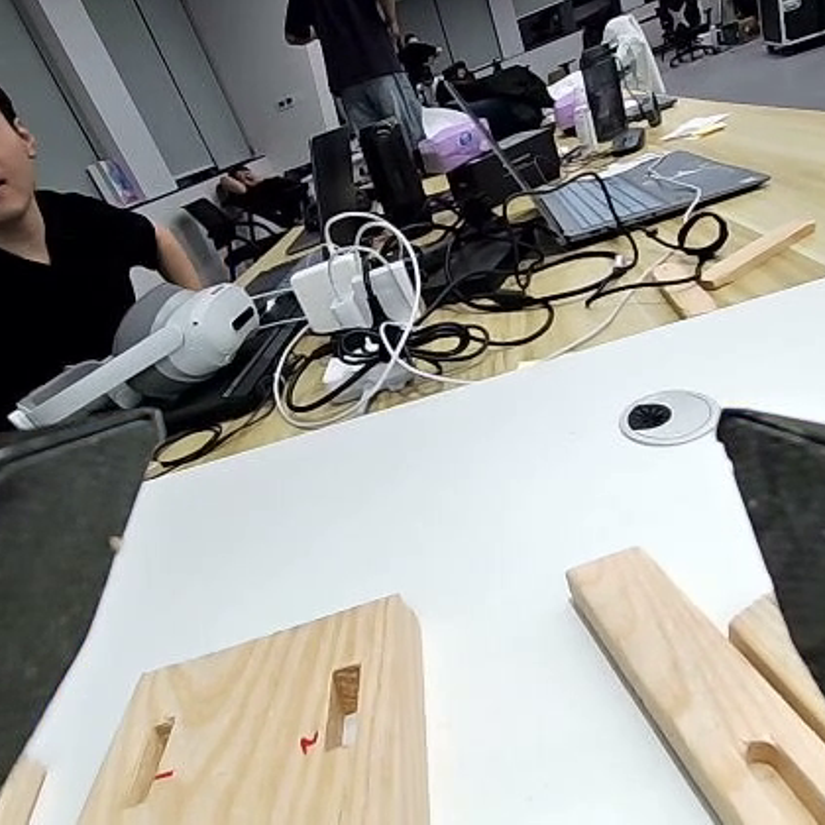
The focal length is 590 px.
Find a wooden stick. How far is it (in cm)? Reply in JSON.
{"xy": [759, 765], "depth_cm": 18.4}
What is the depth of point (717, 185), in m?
0.733
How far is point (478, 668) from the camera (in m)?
0.260
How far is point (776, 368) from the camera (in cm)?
37.1
